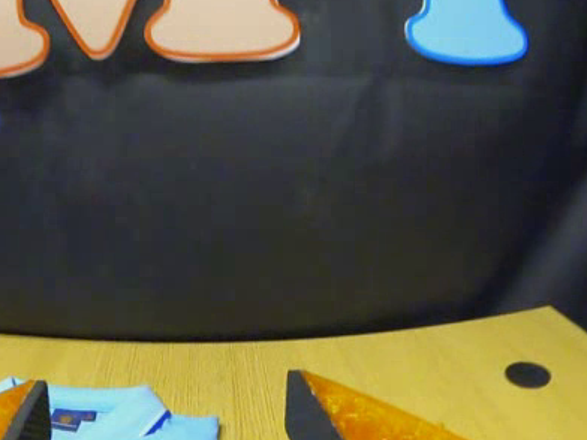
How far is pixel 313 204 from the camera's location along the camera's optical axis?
47.3 centimetres

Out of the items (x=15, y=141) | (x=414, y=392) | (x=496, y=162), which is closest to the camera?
(x=15, y=141)

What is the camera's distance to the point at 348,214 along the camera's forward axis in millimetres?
488

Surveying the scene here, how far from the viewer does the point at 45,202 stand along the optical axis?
0.404 metres

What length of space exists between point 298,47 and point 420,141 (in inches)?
6.52

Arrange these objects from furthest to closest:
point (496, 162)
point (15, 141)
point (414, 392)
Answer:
point (496, 162)
point (414, 392)
point (15, 141)

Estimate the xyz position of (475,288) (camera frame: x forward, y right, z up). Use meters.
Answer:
(0.587, 0.240, -0.101)

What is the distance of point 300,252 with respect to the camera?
490 millimetres

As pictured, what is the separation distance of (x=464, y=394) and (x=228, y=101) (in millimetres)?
394

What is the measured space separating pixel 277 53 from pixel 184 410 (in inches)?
14.65

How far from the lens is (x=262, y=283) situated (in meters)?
0.494

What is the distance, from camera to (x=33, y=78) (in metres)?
0.358

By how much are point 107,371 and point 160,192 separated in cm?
20.9

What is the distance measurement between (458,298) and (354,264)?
17.6cm

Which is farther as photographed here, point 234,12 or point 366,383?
point 366,383

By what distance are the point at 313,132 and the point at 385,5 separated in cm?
16.9

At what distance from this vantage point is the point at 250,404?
406 millimetres

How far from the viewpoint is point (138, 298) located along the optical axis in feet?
1.533

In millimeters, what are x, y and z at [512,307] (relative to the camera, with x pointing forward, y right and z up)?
(635, 325, -145)

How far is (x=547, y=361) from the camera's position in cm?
47.5

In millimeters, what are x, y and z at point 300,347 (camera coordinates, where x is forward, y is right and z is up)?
(504, 13, -156)

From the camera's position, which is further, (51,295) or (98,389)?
(51,295)

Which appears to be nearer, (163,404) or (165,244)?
(163,404)
